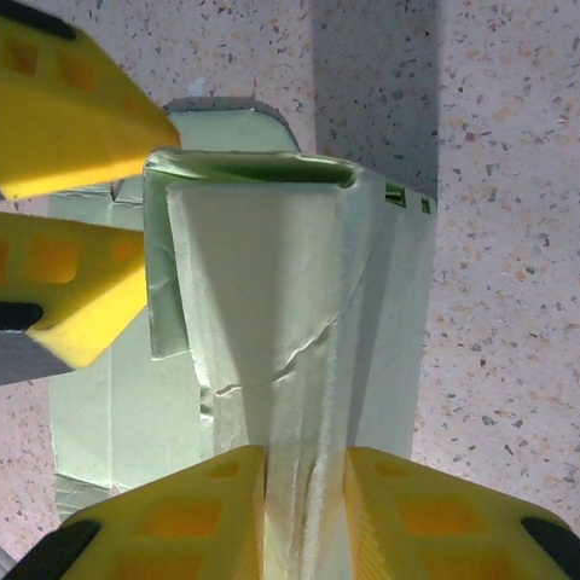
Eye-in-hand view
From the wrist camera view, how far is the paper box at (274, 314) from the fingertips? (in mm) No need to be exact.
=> 32 mm
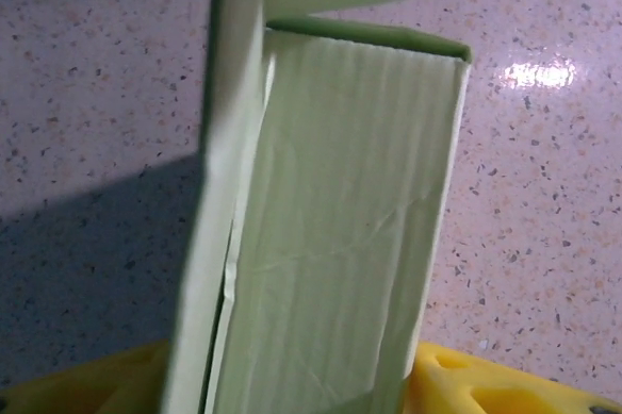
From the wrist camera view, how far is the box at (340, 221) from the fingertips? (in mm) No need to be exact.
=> 39 mm
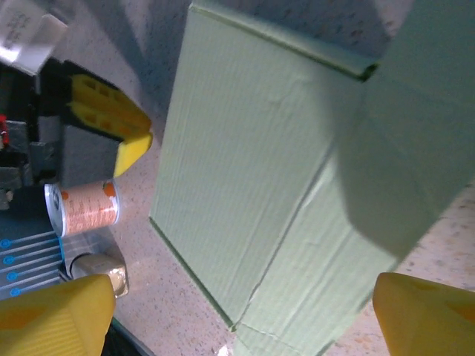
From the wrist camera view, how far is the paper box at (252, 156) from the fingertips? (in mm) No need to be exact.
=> 59 mm
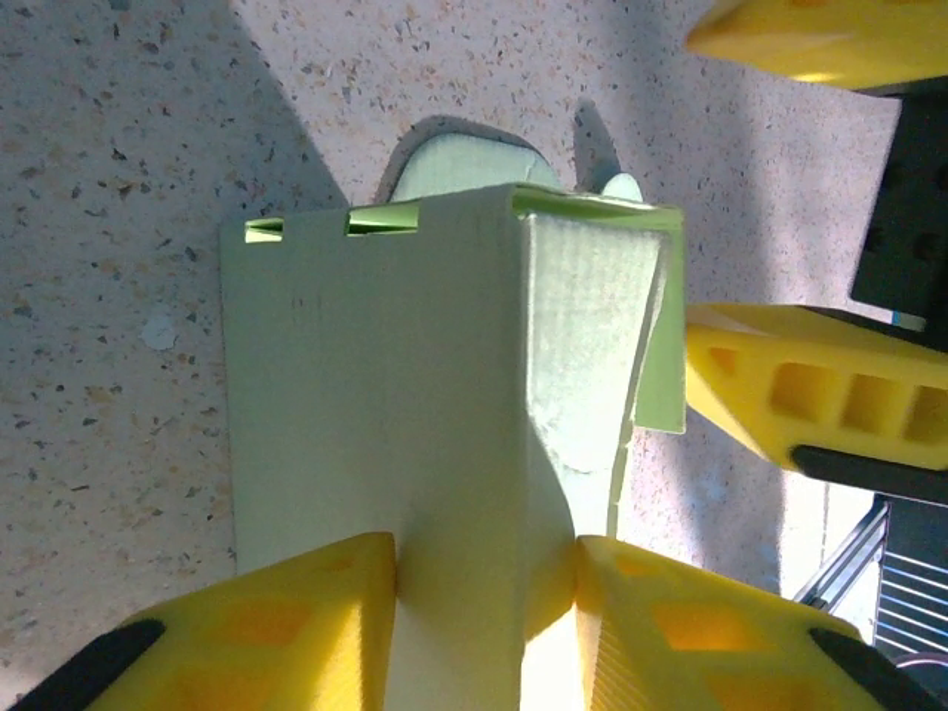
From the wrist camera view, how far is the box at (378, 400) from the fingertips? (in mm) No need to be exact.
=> 32 mm
